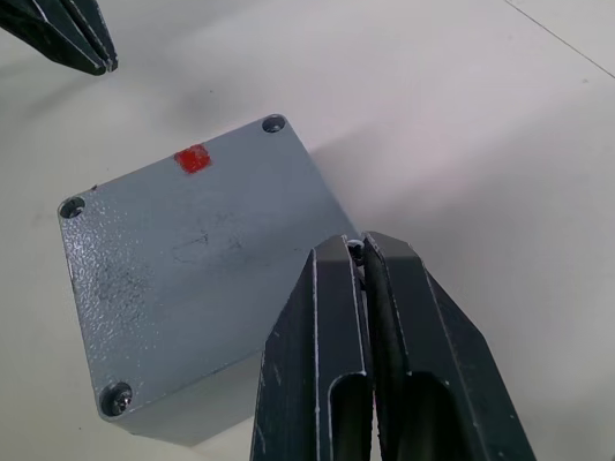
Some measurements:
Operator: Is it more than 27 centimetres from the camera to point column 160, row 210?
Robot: No
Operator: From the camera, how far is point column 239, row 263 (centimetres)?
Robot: Approximately 12.5 centimetres.
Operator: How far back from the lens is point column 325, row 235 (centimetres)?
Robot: The camera is 12.7 centimetres from point column 325, row 235.
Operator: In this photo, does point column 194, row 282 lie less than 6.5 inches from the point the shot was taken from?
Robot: Yes
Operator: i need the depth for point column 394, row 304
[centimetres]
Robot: About 7.0 centimetres from the camera.
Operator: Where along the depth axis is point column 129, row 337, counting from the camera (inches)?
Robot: That's 4.6 inches.
